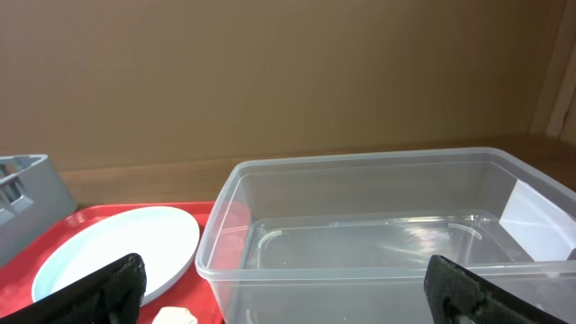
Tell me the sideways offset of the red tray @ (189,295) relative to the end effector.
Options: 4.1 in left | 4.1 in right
4.1 in left
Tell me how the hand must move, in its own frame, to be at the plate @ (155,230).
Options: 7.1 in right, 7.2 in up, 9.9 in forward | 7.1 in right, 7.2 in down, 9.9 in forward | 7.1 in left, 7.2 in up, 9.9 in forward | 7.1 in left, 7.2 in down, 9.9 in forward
7.1 in left, 7.2 in down, 9.9 in forward
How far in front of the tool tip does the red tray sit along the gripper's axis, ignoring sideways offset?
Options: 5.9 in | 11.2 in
5.9 in
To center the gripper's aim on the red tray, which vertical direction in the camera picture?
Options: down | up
down
